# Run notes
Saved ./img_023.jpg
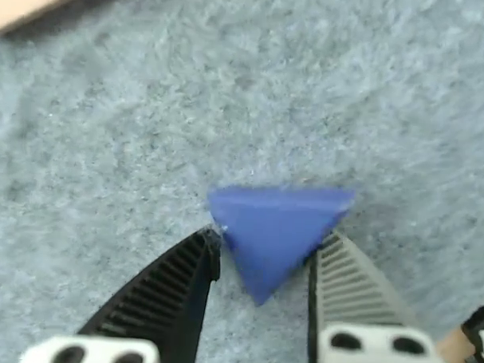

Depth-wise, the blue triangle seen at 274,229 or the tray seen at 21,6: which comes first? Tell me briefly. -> It looks like the tray is nearer.
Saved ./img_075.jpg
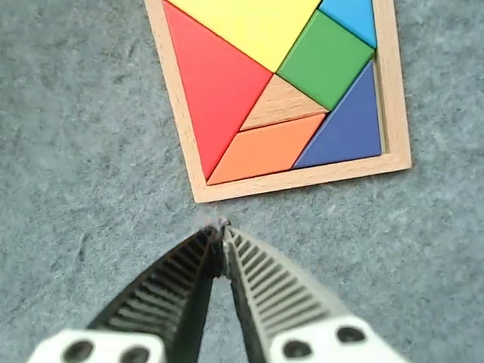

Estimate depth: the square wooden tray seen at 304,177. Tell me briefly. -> The depth is 19.1 cm.
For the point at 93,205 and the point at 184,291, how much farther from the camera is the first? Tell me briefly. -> by 12.7 cm
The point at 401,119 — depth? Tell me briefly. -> Maybe 17.7 cm.
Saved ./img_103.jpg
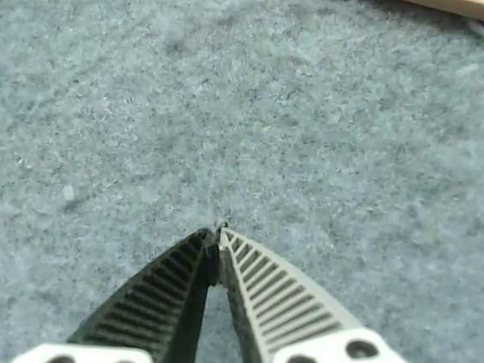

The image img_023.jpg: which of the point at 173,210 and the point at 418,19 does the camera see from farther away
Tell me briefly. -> I think the point at 173,210.
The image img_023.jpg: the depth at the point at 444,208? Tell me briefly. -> Around 11.9 cm.
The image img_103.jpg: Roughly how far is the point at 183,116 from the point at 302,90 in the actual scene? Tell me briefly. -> ~4.4 cm
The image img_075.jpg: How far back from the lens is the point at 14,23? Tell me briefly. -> Somewhere near 20.1 cm.
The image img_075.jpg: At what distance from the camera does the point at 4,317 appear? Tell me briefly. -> Depth: 25.2 cm.
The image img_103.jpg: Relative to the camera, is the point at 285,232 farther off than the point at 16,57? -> no
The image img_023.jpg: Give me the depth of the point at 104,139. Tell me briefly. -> Its depth is about 10.6 cm.
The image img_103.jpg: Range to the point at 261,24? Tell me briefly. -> The point at 261,24 sits about 13.9 cm away.
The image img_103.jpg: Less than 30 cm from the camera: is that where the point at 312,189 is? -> yes
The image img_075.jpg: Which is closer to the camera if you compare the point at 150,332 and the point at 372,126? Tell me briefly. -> The point at 150,332 is nearer the lens.
